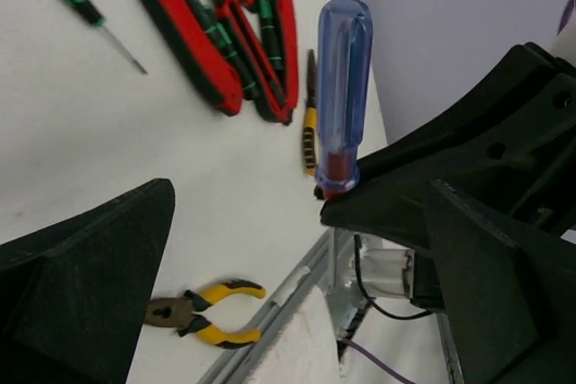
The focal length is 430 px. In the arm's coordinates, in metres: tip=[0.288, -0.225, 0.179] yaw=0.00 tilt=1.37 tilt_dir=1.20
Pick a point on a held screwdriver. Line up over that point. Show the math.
Held screwdriver: pixel (343, 93)
Spot straight below the gripper: (21, 214)
Gap right in the picture: about -0.001 m
Gap up in the picture: about 0.031 m
Picture right, in the arm's axes = (cos(yaw), sin(yaw)) = (cos(0.00), sin(0.00)) = (1.000, 0.000)
Picture up, in the arm's axes = (-sin(yaw), cos(yaw)) = (0.000, 1.000)
Move = gap right * picture right + gap up * picture up = -0.001 * (1.000, 0.000) + 0.031 * (0.000, 1.000) = (-0.001, 0.031) m
Target = tip + move = (0.288, -0.225) + (-0.001, 0.031) = (0.287, -0.194) m
Distance to move = sqrt((-0.001)^2 + 0.031^2) = 0.031 m
Lined up before the move (within 0.02 m)? 0.031 >= 0.02, so no
